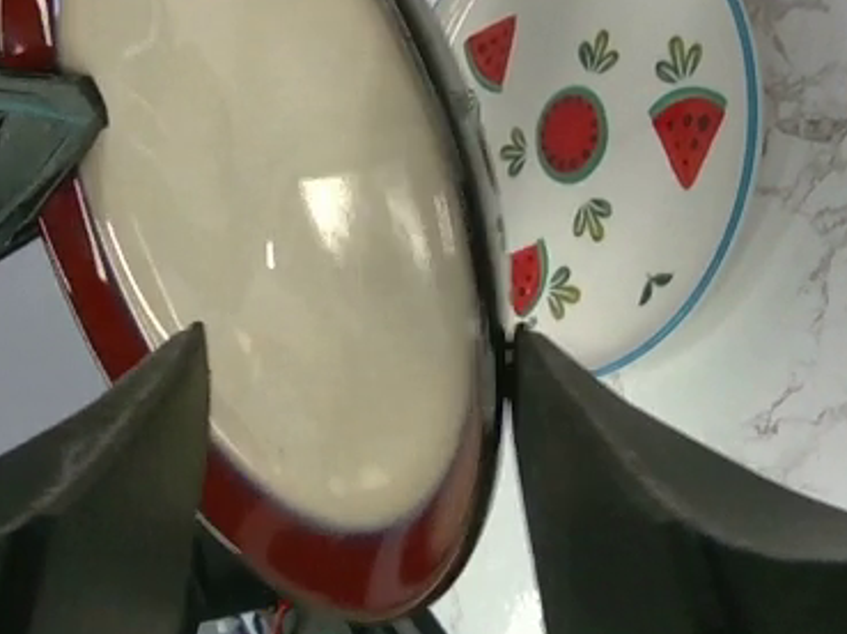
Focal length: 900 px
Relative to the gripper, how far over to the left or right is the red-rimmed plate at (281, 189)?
Left 2 cm.
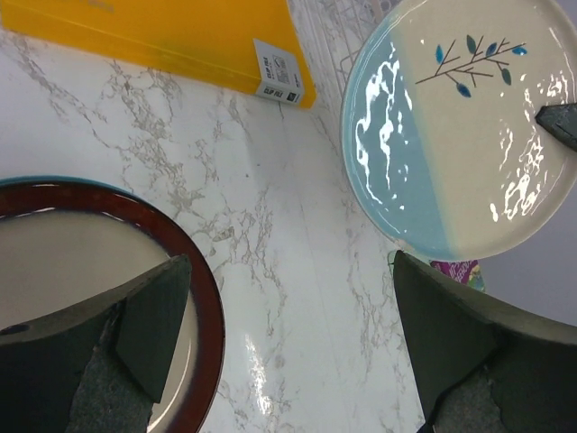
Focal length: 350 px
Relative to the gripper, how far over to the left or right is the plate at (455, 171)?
Right 12 cm.
